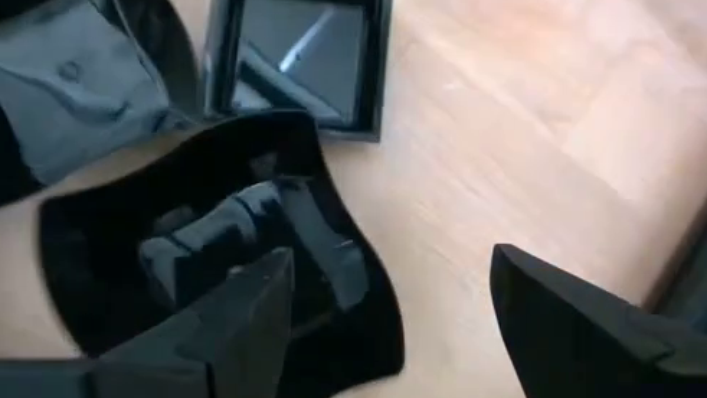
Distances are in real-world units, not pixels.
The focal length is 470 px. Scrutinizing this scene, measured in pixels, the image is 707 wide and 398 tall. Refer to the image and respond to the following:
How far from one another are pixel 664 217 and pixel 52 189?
0.229 meters

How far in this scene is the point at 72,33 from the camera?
0.513ft

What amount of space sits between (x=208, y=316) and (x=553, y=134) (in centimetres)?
15.5

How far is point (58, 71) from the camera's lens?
15.5 centimetres

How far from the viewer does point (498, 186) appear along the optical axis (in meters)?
0.177

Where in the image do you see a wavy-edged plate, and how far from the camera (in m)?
(226,261), 0.161 m

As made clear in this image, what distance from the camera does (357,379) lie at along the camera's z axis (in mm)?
165

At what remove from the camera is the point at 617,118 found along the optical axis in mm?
184

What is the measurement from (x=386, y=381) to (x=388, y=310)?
26 mm

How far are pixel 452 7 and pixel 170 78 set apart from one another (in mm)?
109

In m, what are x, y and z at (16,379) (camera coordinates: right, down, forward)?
(-0.026, 0.014, 0.035)

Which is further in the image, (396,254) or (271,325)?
(396,254)

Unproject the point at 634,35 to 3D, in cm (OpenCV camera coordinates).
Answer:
(11.3, -6.6, 18.6)

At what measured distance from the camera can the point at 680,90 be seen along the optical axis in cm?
18.7

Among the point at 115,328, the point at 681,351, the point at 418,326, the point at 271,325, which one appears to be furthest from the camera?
the point at 418,326

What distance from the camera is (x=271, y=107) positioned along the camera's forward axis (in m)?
0.165

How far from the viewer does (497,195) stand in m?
0.177

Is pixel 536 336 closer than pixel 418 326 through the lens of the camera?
Yes
